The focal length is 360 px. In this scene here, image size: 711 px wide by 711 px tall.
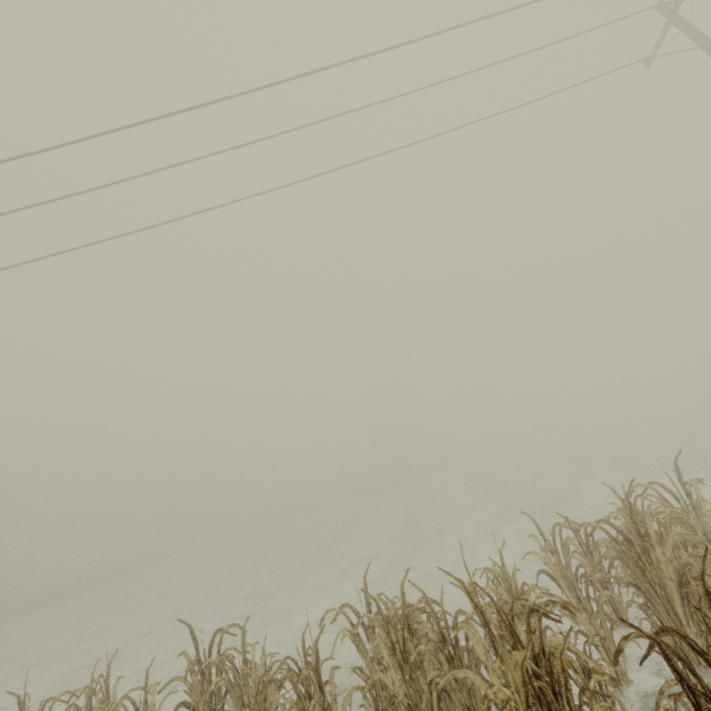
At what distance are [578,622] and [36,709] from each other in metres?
15.1

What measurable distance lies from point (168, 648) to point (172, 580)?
21.7 m

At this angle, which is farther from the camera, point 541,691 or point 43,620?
point 43,620

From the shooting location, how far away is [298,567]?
19062mm

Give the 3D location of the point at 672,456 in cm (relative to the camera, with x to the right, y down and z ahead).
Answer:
(1420, 450, 1591)

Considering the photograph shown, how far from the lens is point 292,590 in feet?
47.6

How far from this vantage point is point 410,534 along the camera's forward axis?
17.9m

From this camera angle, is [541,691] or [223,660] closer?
[541,691]

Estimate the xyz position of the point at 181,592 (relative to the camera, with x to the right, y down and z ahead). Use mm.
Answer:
(-11264, 15366, 23031)

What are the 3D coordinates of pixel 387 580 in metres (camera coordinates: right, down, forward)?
(1.04, 7.36, 11.63)

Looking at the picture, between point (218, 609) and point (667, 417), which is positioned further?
point (667, 417)

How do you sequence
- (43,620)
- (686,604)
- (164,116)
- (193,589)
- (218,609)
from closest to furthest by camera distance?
(686,604), (164,116), (218,609), (193,589), (43,620)

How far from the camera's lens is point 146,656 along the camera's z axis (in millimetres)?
12117

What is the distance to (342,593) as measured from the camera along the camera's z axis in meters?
11.8

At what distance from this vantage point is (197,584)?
2414 cm

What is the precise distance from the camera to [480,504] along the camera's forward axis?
1967cm

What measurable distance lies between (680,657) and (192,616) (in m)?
19.4

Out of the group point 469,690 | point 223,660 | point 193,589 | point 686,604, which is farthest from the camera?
point 193,589

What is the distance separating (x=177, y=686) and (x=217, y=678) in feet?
19.6

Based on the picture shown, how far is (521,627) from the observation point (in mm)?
3592
